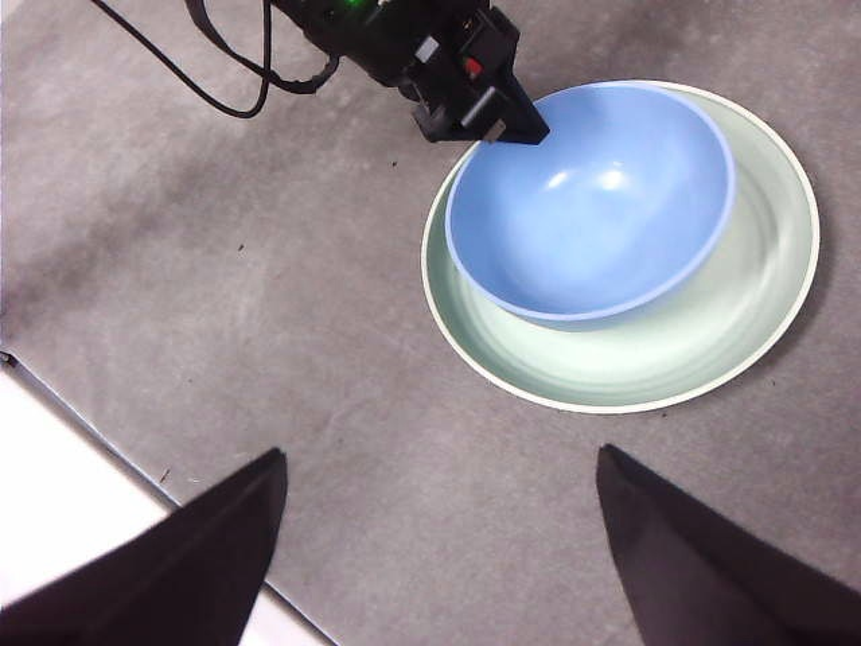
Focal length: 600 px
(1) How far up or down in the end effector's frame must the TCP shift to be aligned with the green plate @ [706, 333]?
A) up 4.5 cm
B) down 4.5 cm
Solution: B)
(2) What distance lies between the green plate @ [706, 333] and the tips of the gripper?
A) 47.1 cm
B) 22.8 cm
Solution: B)
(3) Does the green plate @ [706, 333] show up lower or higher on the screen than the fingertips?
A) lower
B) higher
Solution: B)
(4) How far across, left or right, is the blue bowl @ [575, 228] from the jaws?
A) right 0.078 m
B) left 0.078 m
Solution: A)
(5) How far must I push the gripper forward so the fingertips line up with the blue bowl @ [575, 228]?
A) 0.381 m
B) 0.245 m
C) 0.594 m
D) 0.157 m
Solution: B)
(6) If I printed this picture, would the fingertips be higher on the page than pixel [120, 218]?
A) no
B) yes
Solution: A)
